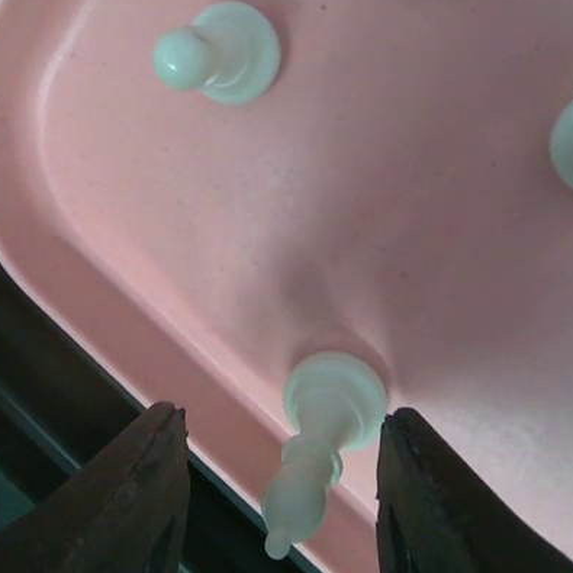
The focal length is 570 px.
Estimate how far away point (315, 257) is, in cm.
10.1
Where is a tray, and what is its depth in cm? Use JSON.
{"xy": [379, 213], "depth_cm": 9.4}
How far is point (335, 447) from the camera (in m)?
0.10
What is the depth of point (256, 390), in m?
0.12
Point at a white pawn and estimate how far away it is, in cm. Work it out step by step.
Pixel: (225, 55)
Opposite edges: (196, 18), (246, 101)
Size in the image = sqrt((246 - 196)**2 + (101 - 18)**2) = 97 px
Physical size ~ 1.5 cm
Distance = focal length * physical size / size in the image = 570 * 1.5 / 97 = 8.8 cm
